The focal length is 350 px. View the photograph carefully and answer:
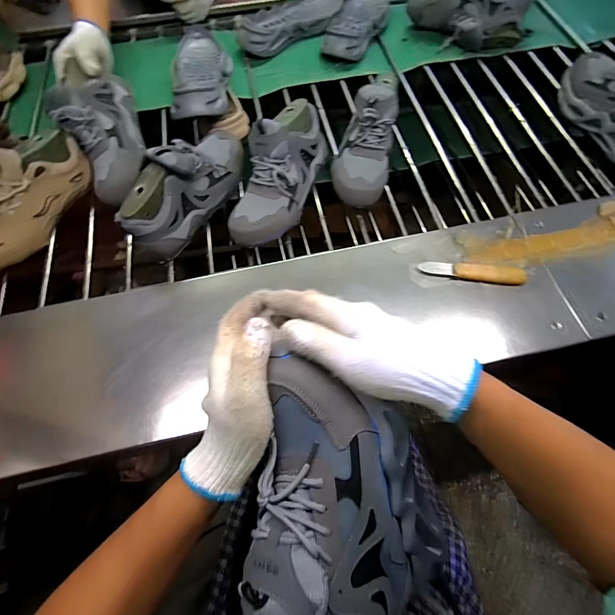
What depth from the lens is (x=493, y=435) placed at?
0.899 feet

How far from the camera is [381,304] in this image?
1.734 ft

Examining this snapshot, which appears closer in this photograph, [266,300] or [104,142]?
[266,300]

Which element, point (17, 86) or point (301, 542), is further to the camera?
point (17, 86)

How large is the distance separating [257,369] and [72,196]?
1.990 feet

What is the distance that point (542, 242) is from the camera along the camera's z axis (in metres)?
0.573

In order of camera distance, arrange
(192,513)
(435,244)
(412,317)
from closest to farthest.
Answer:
(192,513)
(412,317)
(435,244)

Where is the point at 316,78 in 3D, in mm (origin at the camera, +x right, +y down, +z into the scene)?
(21, -541, 819)

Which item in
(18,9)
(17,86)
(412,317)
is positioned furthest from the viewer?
(18,9)

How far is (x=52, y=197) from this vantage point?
61.2 cm

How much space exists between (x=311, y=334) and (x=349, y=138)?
532 mm

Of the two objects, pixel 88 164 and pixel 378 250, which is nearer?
pixel 378 250

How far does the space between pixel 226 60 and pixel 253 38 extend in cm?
14.7

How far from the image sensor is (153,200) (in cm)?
53.5

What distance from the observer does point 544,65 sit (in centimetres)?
86.6

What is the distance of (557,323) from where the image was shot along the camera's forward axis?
0.517 meters

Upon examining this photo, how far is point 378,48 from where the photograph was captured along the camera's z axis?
0.888m

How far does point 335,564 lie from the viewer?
27.0 cm

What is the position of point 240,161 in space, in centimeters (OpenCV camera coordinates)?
(-12.8, -28.2, 66.7)

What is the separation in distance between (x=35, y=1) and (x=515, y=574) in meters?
2.007

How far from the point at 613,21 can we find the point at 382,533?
129.9cm

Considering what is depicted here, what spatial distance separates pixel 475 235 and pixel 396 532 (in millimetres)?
464

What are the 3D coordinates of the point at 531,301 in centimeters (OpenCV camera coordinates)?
(34.3, -1.0, 53.2)
